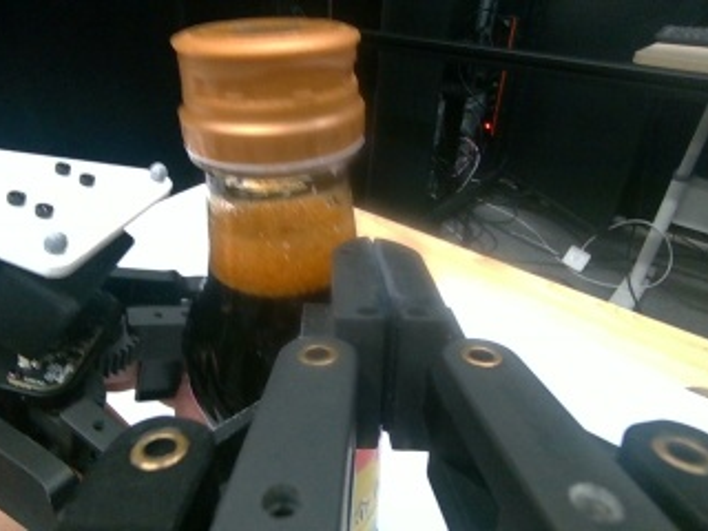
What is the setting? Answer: It is a cluttered indoor workspace with a table that has a white surface and a light wooden edge.
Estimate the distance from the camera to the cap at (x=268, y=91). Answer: about 0.091 m
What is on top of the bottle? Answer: An orange-brown cap
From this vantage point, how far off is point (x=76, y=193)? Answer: about 0.123 m
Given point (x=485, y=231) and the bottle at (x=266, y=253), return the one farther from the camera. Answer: point (x=485, y=231)
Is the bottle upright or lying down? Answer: Upright
